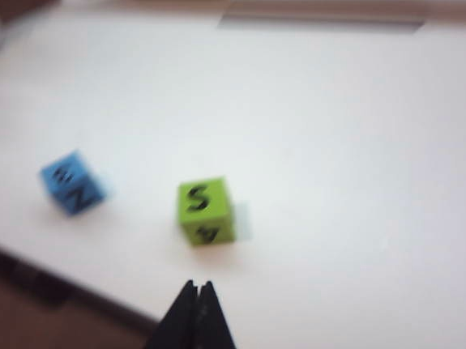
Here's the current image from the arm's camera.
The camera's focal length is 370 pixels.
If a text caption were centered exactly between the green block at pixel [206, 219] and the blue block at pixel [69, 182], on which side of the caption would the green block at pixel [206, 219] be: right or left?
right
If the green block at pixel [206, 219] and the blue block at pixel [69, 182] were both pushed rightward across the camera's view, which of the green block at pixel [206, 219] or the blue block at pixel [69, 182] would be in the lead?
the green block
